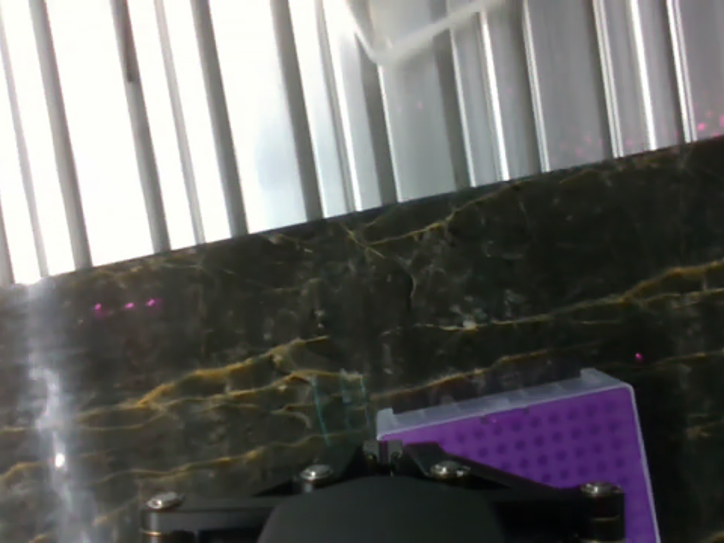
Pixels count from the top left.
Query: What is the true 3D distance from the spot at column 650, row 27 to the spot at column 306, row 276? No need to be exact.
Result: Roughly 9 in in a straight line.
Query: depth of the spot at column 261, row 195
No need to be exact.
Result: It's about 14 in away.
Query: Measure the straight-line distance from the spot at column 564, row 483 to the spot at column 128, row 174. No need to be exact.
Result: Approximately 10 in.
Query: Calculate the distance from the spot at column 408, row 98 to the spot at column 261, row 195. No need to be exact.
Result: I get 4 in.
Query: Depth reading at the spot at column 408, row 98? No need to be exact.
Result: 14 in, roughly.
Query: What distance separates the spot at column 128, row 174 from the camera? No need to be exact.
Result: 14 in from the camera.
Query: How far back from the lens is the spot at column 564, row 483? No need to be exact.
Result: Close to 13 in.
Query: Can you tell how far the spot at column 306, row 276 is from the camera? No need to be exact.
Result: Maybe 14 in.
